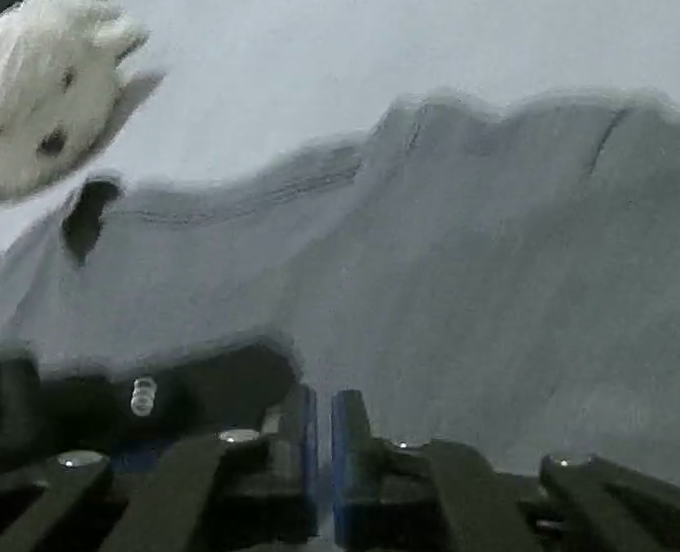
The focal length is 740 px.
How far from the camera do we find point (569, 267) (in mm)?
191

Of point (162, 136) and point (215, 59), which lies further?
point (215, 59)

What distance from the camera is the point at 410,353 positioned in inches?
7.72

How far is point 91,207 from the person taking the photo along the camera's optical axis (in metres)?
0.36

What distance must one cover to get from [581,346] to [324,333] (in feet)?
0.26

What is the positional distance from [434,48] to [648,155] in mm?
174

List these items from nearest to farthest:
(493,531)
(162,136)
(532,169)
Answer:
1. (493,531)
2. (532,169)
3. (162,136)

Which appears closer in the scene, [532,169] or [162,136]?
[532,169]

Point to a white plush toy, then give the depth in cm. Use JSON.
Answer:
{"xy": [20, 124], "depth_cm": 46.6}

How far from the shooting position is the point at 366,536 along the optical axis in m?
0.09

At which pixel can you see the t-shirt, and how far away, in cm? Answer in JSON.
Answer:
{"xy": [515, 263], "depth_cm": 20.2}

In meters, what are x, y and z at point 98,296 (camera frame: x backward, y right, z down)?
(-0.302, -0.102, 0.010)

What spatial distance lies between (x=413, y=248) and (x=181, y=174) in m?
0.18

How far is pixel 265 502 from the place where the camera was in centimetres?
9.1

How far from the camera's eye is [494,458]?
159mm

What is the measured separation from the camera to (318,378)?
0.20 m

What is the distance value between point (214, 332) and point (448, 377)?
9.4cm

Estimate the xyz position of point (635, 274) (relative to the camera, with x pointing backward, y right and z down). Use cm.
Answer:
(-17.9, 7.6, 0.0)

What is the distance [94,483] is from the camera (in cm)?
8.3
